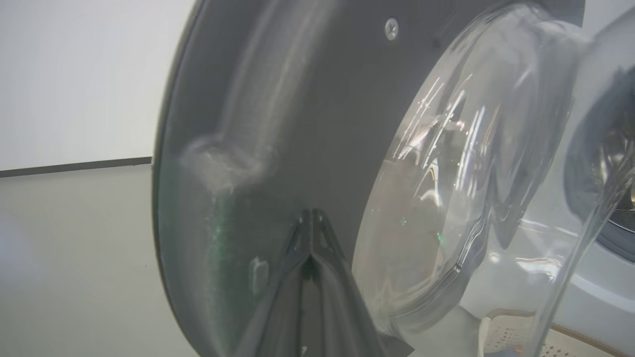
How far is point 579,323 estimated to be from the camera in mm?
402
